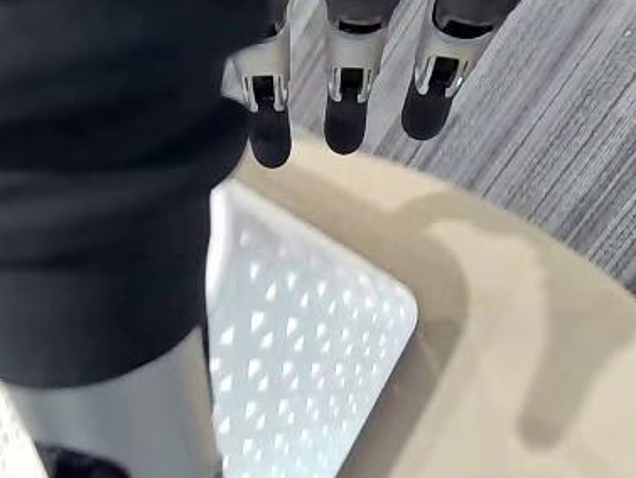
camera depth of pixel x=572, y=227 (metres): 0.602
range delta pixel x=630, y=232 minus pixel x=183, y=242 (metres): 0.504
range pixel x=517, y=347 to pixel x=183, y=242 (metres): 0.163
